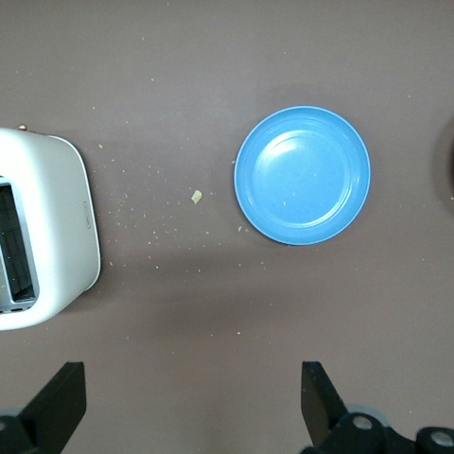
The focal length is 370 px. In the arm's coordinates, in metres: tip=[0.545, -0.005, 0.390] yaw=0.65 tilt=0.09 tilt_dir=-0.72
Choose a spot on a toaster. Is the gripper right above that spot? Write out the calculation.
Toaster: pixel (54, 218)
Spot straight below the gripper: (206, 226)
Offset right in the picture ≈ -0.167 m
Offset up in the picture ≈ 0.035 m
Picture right, in the arm's axes = (cos(yaw), sin(yaw)) = (cos(0.65), sin(0.65)) = (0.796, 0.605)
Picture up, in the arm's axes = (-sin(yaw), cos(yaw)) = (-0.605, 0.796)
Move = offset right × picture right + offset up × picture up = -0.167 × (0.796, 0.605) + 0.035 × (-0.605, 0.796) = (-0.154, -0.073) m
Target = tip + move = (0.545, -0.005) + (-0.154, -0.073) = (0.391, -0.078) m
Length of the move = √((-0.154)² + (-0.073)²) = 0.170 m
Lined up (within 0.02 m)? 0.170 ≥ 0.02, so no
